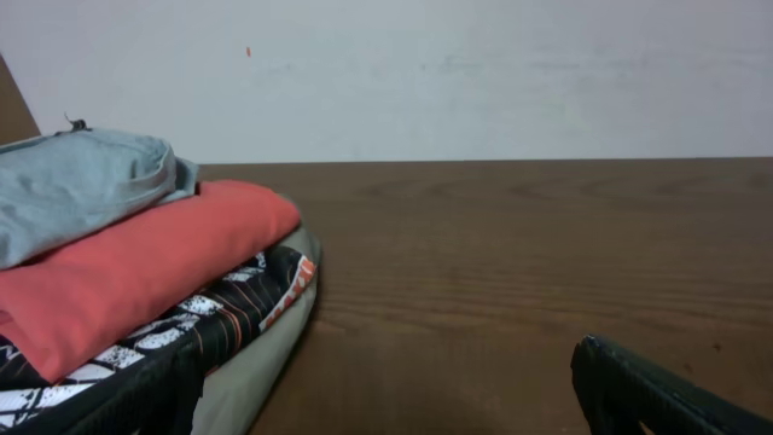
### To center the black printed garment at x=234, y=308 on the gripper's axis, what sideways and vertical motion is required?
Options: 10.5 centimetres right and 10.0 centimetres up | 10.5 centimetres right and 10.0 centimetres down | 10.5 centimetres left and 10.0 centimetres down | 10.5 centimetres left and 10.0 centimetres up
10.5 centimetres left and 10.0 centimetres down

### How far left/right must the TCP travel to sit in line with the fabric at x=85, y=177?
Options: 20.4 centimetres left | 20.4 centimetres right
20.4 centimetres left

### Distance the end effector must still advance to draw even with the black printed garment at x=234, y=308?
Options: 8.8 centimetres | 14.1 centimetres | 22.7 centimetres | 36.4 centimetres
14.1 centimetres

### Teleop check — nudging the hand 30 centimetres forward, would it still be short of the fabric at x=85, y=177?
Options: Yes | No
No

